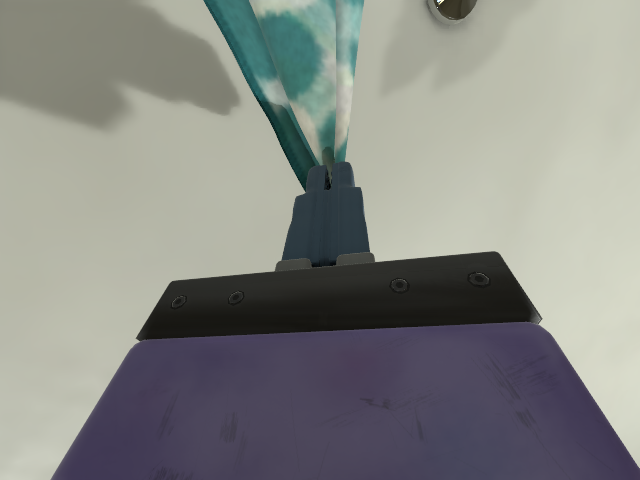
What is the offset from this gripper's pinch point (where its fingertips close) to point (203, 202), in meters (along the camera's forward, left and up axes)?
(0.056, 0.104, -0.002)

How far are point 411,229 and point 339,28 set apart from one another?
181 millimetres

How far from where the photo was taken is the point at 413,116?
231 millimetres

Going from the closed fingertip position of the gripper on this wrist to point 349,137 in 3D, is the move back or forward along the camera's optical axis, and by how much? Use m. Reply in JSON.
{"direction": "forward", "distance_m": 0.072}

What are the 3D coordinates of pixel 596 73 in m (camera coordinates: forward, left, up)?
(0.269, -0.298, 0.180)

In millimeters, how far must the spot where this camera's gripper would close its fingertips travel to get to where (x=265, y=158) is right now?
87

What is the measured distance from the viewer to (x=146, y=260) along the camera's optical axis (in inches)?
8.09

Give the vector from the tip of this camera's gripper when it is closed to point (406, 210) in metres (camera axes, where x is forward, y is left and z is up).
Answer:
(0.103, -0.080, -0.003)

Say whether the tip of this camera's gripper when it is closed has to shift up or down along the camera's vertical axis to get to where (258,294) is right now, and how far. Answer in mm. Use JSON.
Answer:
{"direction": "down", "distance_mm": 48}

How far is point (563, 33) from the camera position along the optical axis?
248 mm

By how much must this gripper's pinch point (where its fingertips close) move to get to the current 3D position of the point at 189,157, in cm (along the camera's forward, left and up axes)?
(4.6, 11.0, 3.2)

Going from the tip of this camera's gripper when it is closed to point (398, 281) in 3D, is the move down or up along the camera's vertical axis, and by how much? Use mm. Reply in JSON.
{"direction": "down", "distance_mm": 43}

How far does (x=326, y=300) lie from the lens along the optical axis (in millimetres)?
62

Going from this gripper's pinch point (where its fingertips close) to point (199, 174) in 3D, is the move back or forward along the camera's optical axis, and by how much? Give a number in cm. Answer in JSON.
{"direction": "forward", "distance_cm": 5.0}

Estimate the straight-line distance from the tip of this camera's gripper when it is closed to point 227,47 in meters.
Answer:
0.138

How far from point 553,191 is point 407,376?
36.9cm

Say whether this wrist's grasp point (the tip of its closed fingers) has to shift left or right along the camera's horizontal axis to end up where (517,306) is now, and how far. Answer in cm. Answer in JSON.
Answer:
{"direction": "right", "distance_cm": 3.3}

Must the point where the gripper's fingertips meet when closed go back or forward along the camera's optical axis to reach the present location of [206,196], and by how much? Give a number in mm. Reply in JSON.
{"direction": "forward", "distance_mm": 55}

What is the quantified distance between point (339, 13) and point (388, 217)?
162 millimetres

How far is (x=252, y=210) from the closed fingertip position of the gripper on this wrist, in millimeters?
94
